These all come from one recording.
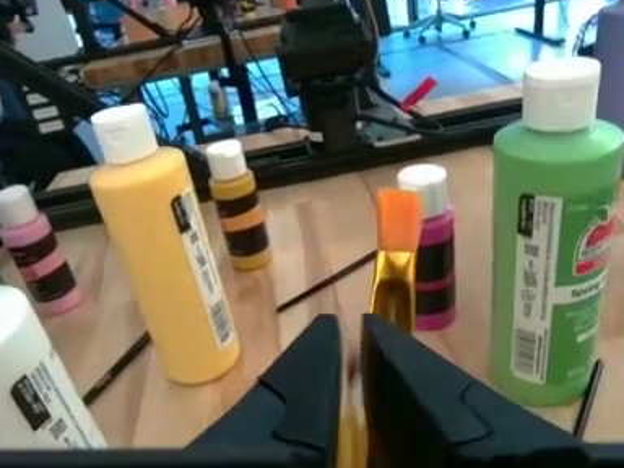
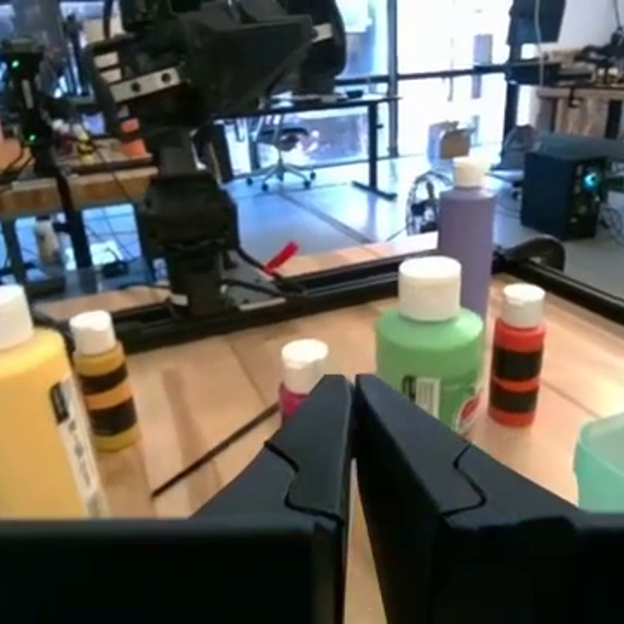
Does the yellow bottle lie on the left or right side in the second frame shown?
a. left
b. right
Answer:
a
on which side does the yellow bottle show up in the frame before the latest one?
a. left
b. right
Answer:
a
